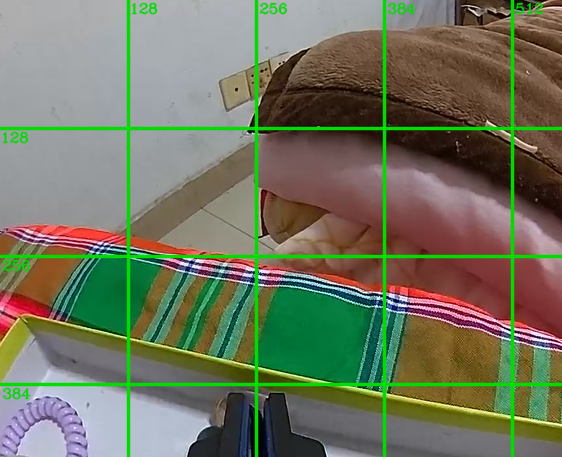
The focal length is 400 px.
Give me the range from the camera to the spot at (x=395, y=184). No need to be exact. It's roughly 10 inches from the lens.
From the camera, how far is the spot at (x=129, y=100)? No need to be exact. Close to 32 inches.
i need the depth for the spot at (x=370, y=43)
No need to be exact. Close to 13 inches.
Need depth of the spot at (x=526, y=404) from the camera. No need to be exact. Around 5 inches.
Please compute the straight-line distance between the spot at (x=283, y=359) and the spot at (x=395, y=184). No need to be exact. I'd say 6 inches.
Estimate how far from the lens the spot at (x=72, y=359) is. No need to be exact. 6 inches.
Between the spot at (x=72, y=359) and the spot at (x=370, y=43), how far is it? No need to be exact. I'd say 13 inches.
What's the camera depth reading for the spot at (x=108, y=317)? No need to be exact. 7 inches, roughly.
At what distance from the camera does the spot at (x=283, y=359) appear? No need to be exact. Roughly 6 inches.
